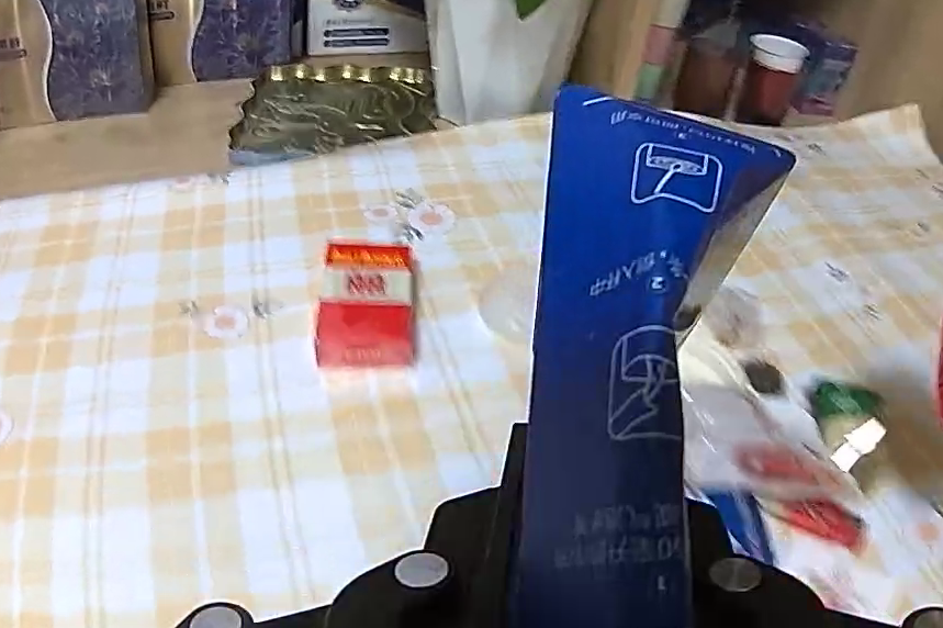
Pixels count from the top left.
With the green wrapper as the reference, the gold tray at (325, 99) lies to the left in the picture.
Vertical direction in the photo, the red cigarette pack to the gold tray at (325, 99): up.
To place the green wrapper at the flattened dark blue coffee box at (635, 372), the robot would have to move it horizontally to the left in the image.
